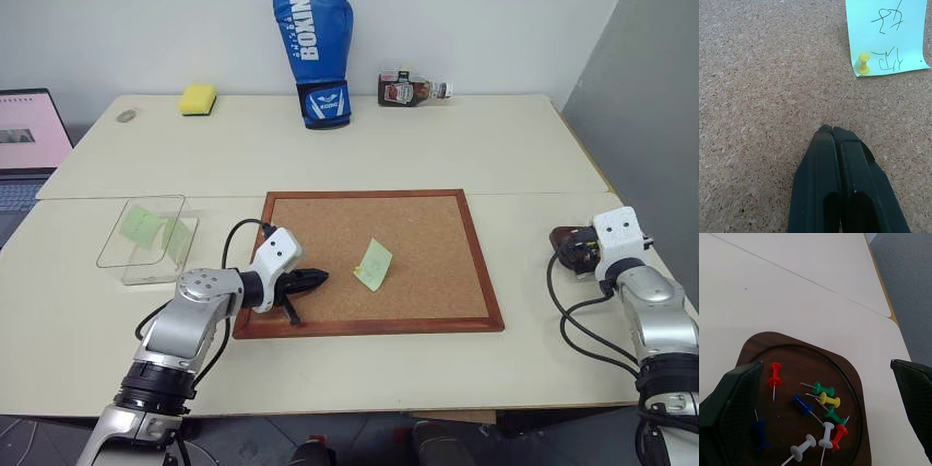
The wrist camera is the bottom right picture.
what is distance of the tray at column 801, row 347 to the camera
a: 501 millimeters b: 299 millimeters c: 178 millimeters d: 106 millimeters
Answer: c: 178 millimeters
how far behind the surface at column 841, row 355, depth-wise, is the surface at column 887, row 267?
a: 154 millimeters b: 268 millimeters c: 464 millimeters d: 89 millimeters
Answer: b: 268 millimeters
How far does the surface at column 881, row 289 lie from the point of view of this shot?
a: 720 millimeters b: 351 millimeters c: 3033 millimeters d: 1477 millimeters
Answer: b: 351 millimeters
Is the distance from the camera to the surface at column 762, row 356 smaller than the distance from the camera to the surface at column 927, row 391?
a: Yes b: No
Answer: b: No
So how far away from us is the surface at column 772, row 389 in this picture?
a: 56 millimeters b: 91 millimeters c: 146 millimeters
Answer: c: 146 millimeters
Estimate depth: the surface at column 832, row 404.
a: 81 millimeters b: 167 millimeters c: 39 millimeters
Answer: b: 167 millimeters
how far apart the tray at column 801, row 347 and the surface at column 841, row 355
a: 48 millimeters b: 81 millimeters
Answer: a: 48 millimeters
